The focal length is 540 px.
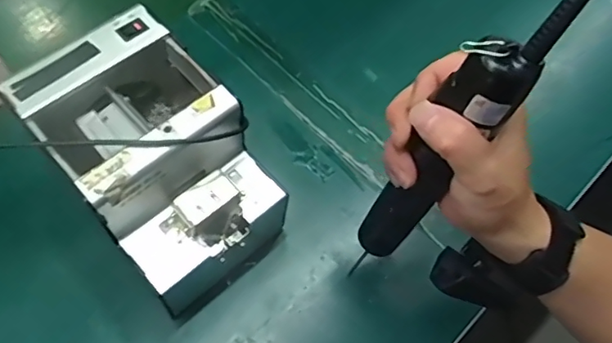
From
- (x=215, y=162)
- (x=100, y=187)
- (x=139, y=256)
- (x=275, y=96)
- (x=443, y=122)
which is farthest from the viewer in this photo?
(x=275, y=96)

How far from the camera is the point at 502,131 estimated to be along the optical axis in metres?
0.314

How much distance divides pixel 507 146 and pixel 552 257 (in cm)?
9.7

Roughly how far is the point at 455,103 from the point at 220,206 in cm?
18.6

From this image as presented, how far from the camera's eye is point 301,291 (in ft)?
1.569

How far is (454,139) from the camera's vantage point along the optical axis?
29.6 cm

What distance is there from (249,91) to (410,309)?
0.914 ft

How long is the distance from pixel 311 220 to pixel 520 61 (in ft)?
0.915

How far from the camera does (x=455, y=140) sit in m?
0.296

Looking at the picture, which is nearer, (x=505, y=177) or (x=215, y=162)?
(x=505, y=177)

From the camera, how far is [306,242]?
1.657 feet

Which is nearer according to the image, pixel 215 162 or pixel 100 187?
pixel 100 187

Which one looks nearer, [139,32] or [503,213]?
[503,213]

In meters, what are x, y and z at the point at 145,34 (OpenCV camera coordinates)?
(-0.121, -0.103, 0.406)

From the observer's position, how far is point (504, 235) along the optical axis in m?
0.346

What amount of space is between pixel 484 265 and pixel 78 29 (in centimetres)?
68.1

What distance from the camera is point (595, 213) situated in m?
1.635

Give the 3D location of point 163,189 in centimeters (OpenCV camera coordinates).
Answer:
(-11.0, 1.4, 41.6)

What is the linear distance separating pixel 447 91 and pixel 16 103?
285 mm

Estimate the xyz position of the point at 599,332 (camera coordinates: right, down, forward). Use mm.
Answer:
(225, 124, 414)

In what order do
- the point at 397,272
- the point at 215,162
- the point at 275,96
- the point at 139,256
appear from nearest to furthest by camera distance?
the point at 139,256
the point at 215,162
the point at 397,272
the point at 275,96

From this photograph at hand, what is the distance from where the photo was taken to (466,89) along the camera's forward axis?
0.974 feet

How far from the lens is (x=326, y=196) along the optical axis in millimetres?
525
